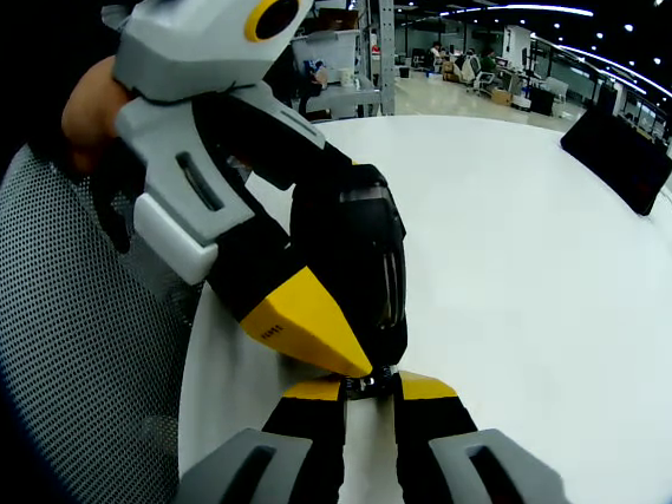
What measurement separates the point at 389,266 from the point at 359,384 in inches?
2.46

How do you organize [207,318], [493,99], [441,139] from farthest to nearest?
[493,99]
[441,139]
[207,318]

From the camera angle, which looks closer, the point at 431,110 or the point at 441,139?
the point at 441,139

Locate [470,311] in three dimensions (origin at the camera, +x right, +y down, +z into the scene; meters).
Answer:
(0.082, 0.037, 0.136)

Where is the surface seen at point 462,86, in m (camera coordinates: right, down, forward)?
(2.425, -3.374, 3.775)

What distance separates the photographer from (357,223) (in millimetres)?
89

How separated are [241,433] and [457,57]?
234.12 inches

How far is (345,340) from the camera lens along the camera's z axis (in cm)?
8.3

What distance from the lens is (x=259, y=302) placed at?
0.073 metres

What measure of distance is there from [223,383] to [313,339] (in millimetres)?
92

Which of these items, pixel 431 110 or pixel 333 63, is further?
pixel 431 110

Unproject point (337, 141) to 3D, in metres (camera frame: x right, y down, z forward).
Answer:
(-0.001, -0.159, 0.336)

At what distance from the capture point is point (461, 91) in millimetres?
3545

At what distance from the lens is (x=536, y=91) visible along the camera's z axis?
2.667 metres

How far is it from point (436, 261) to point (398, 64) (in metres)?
6.168

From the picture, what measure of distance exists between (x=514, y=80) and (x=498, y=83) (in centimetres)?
34.8

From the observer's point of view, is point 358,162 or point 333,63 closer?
point 358,162

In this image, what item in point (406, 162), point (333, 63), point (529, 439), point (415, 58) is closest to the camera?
point (529, 439)

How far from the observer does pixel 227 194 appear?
0.258 feet

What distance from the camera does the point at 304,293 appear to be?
0.258 feet

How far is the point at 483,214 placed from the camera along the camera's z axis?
19.4 centimetres

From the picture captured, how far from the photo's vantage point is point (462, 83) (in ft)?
12.408

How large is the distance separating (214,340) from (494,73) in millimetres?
5419
